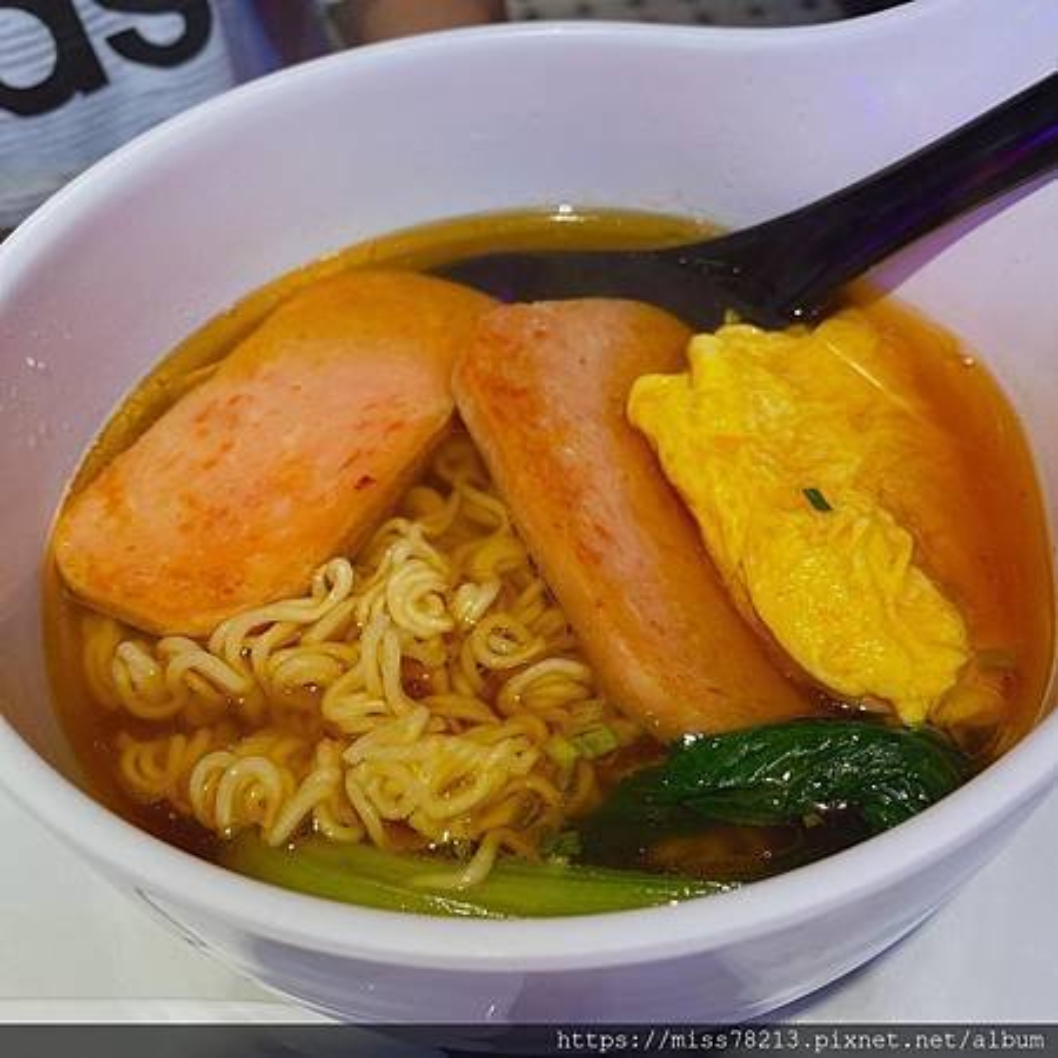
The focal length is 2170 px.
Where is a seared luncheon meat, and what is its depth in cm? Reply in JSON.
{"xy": [610, 511], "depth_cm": 32.9}
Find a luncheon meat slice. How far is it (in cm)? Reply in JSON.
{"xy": [271, 454], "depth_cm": 34.0}
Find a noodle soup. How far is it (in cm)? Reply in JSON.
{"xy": [513, 678], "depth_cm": 32.9}
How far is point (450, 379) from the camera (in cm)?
34.9
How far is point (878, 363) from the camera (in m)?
0.354
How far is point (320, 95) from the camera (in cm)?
35.2
